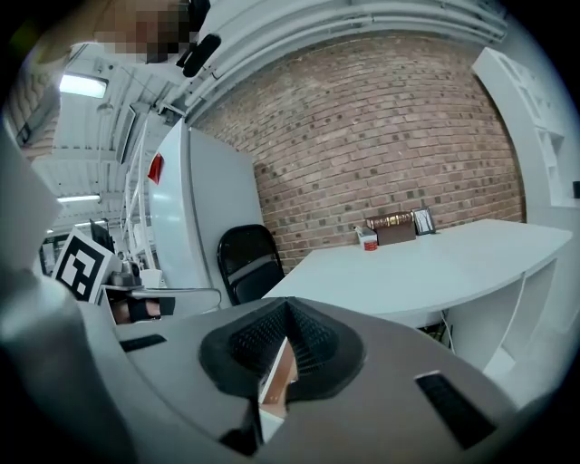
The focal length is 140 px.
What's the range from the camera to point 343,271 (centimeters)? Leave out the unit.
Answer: 47.4
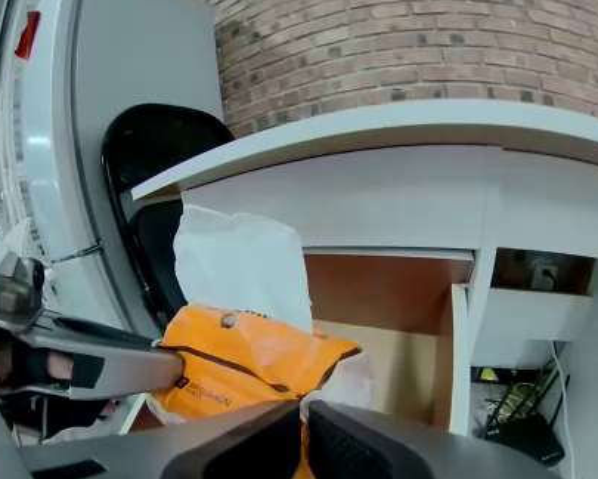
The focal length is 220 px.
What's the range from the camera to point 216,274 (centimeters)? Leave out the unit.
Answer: 14.9
